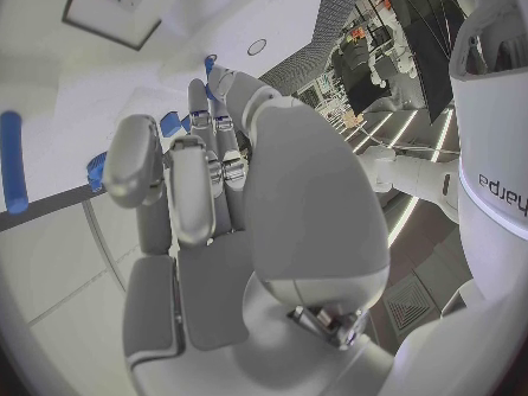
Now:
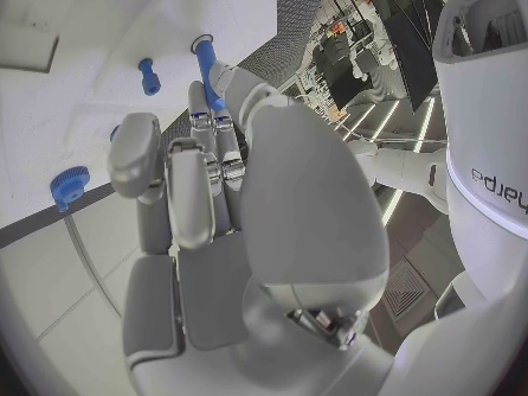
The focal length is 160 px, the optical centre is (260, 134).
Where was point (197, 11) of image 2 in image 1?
[259, 16]
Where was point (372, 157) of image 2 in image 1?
[390, 163]
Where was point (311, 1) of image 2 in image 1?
[346, 9]
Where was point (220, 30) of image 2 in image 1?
[273, 36]
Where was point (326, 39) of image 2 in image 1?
[345, 44]
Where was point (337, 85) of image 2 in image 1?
[355, 91]
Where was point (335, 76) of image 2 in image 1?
[353, 81]
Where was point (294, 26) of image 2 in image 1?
[326, 31]
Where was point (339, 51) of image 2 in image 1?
[358, 56]
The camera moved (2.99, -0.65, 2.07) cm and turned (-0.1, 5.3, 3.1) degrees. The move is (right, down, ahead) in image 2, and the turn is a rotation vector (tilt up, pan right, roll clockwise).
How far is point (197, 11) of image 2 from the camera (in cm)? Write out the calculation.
Same point in image 1: (259, 16)
Lens distortion: too large to triangulate
Depth ≈ 9.8 cm
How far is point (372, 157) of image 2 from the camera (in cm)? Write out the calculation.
Same point in image 1: (390, 163)
Lens distortion: too large to triangulate
Depth ≈ 38.8 cm
